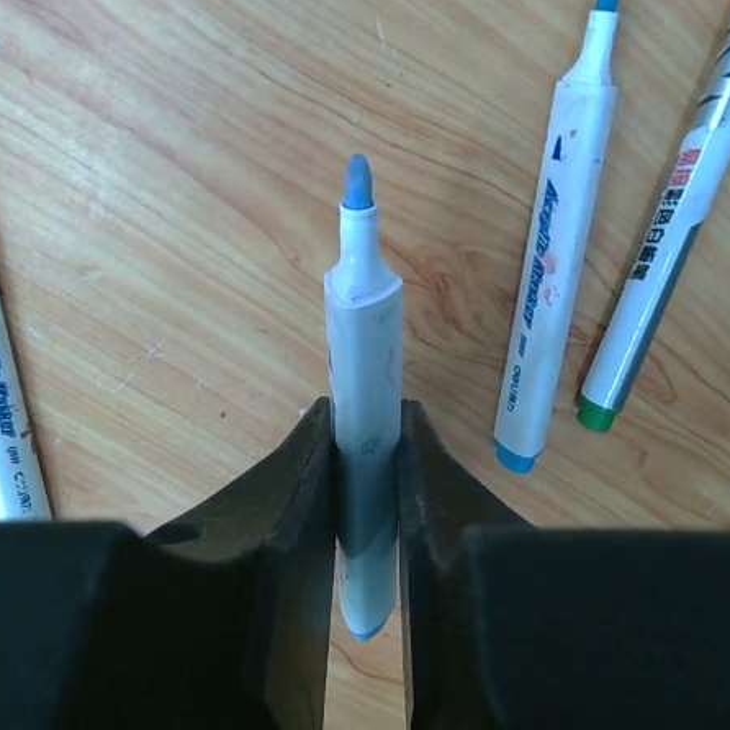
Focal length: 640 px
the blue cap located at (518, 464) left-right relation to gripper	right
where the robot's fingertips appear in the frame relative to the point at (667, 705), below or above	above
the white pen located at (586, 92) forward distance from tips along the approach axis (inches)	1.4
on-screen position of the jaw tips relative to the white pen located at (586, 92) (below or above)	below
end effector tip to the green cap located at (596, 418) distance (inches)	2.2
